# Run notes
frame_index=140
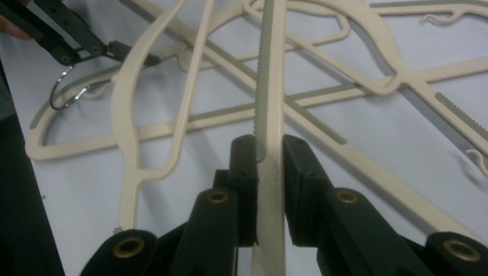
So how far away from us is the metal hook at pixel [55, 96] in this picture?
about 8.9 in
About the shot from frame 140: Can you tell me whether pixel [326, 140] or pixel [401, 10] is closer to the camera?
pixel [326, 140]
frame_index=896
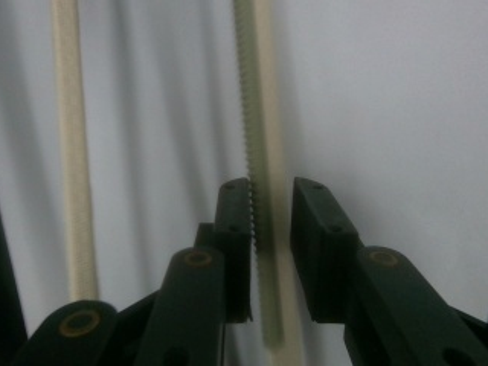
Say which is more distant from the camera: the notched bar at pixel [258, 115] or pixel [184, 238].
pixel [184, 238]
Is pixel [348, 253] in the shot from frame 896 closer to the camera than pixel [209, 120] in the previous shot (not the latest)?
yep
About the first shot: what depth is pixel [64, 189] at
about 7.9 in
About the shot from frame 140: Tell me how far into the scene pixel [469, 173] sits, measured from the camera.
about 6.8 in
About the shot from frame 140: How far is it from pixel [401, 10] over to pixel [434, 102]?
about 3.5 in
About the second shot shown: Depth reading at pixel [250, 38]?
about 3.7 in
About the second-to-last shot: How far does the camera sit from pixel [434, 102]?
about 7.6 in
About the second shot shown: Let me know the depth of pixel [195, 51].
about 4.7 in
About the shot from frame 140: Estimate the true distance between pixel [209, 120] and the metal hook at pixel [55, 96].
about 5.7 in
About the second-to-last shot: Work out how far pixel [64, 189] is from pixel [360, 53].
about 10.4 in
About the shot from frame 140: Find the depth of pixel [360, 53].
about 8.4 in
